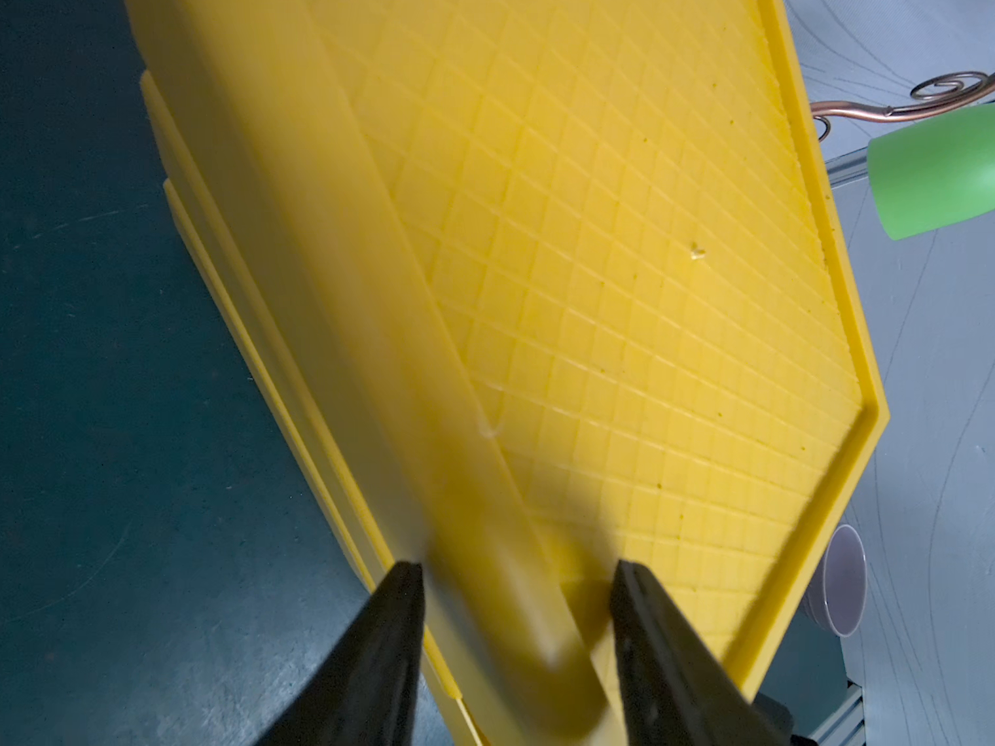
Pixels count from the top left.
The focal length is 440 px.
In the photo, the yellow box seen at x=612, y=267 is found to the right of the gripper.
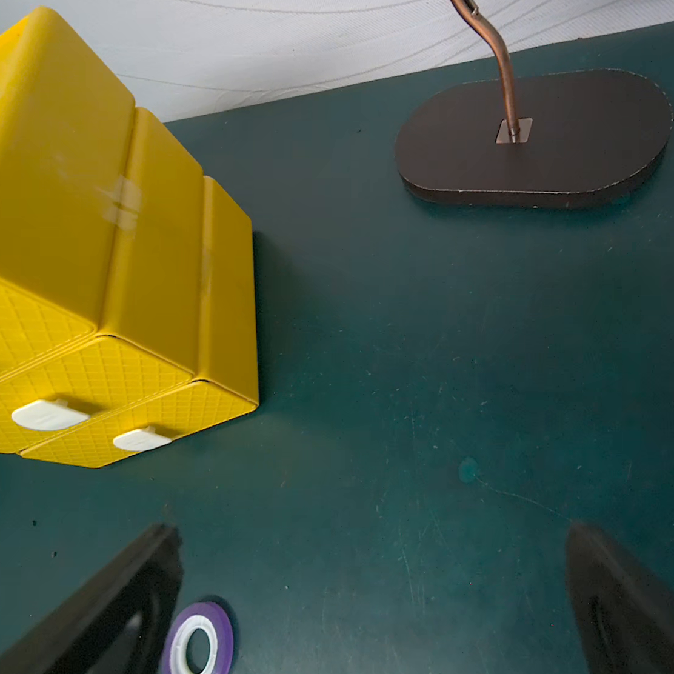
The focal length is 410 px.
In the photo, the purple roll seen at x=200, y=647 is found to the left of the gripper.
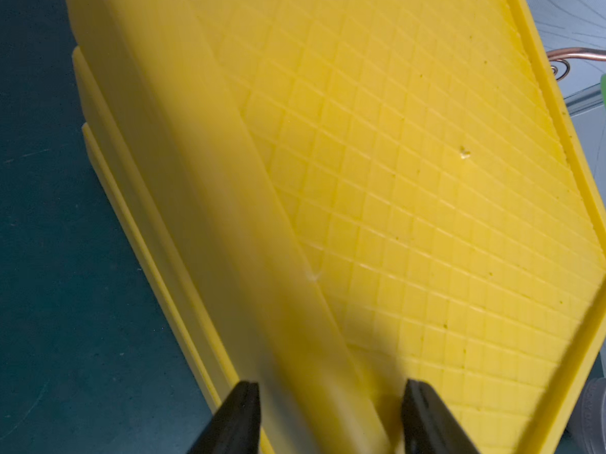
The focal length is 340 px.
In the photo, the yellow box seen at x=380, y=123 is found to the right of the gripper.
